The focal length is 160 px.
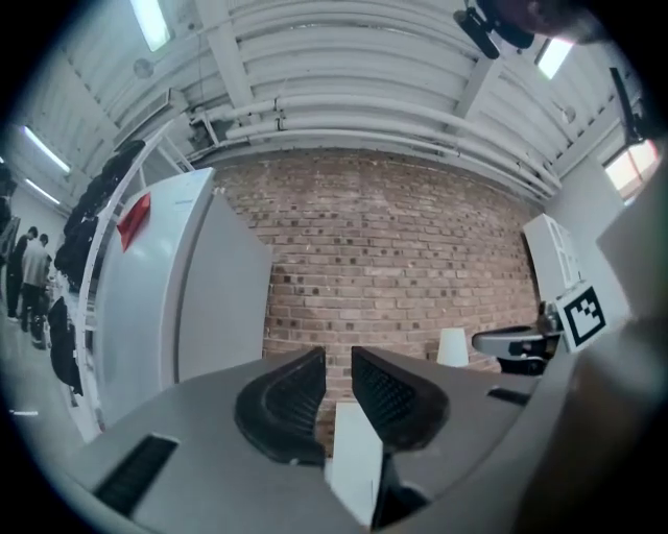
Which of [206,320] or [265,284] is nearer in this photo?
[206,320]

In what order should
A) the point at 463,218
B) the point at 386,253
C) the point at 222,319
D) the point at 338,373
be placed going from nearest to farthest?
the point at 222,319, the point at 338,373, the point at 386,253, the point at 463,218

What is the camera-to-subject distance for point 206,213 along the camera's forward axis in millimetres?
324

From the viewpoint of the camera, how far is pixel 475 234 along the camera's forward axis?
3.113 feet

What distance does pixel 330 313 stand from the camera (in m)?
0.803

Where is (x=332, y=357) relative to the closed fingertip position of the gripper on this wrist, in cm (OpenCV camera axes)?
(-2.6, 40.6, 62.6)

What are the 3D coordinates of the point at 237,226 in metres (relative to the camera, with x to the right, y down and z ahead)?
(-0.334, -0.138, 0.472)

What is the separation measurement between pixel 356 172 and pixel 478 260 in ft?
3.649

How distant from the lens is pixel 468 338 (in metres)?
0.741

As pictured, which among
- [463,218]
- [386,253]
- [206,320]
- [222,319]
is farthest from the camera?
[463,218]

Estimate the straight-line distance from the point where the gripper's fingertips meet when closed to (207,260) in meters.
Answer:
0.426

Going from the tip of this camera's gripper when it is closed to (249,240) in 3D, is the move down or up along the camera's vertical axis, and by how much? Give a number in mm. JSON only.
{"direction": "up", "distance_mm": 159}

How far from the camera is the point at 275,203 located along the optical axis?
3.307 ft

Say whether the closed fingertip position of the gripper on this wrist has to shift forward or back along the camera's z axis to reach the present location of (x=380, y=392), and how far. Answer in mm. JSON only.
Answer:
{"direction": "back", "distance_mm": 41}

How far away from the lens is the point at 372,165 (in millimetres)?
1121

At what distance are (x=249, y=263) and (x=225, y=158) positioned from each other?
1507mm

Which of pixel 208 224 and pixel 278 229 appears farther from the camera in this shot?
pixel 278 229

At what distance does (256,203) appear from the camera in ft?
3.324

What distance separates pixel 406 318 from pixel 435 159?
1506 millimetres

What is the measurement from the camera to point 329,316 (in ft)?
2.618

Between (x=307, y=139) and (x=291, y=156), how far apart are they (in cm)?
25.4

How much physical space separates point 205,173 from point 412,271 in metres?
1.009

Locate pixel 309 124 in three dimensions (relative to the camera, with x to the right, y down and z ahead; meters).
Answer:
(-0.202, -1.096, 0.944)

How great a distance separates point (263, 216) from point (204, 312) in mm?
811

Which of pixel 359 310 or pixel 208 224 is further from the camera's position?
pixel 359 310

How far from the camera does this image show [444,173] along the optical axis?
3.695 ft

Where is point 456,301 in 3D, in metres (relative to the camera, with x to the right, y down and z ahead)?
(0.737, 0.211, 0.809)
